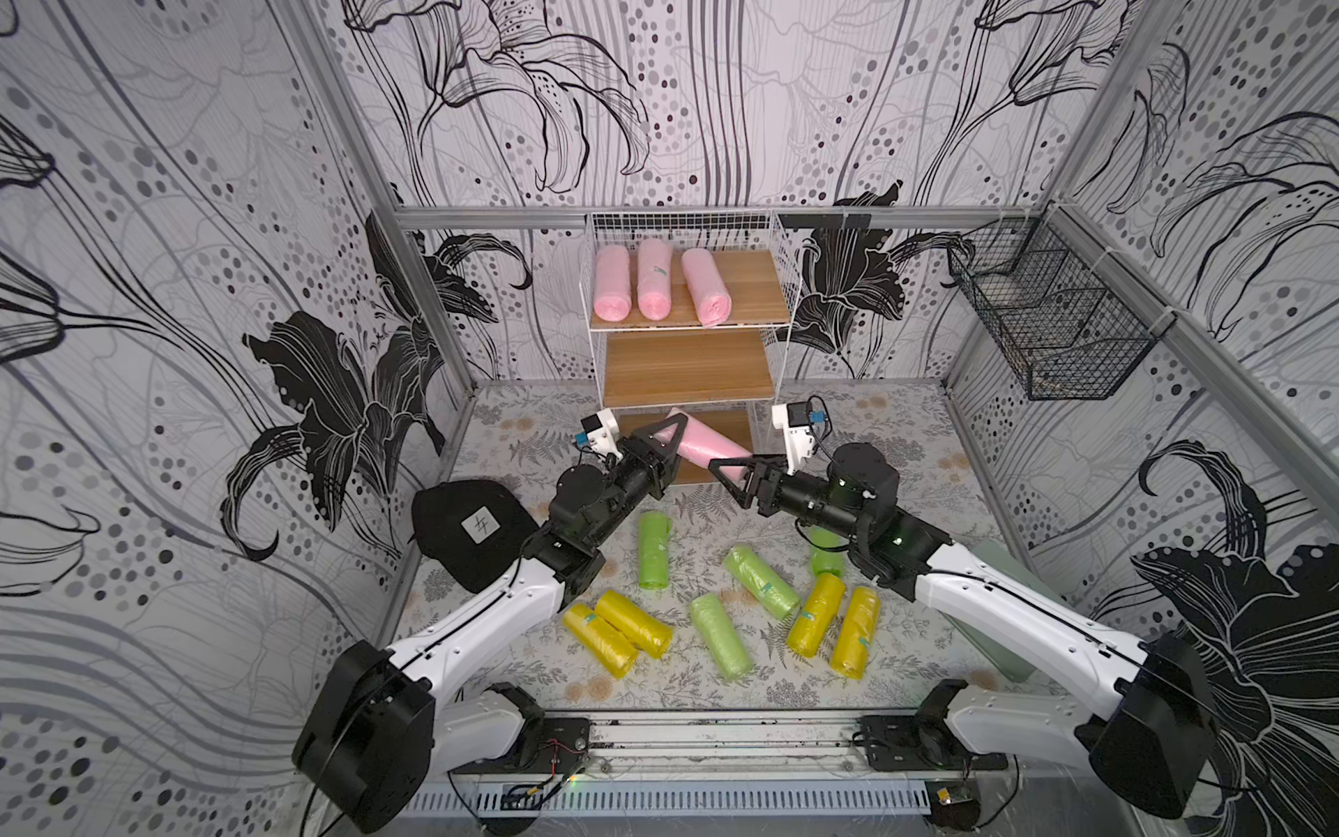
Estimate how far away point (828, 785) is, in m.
0.725
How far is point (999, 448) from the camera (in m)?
1.105
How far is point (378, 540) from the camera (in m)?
0.929
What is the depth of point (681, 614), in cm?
88.6
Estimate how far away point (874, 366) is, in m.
1.244
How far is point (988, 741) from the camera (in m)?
0.593
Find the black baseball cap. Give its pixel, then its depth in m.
(458, 523), 0.915 m
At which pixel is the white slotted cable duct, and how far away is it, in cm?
(464, 801), 71.0 cm
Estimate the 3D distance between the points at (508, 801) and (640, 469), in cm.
52.1
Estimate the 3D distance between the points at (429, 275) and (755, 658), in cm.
95.9
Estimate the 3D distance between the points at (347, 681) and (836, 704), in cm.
67.2
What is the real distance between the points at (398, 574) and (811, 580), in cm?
78.4
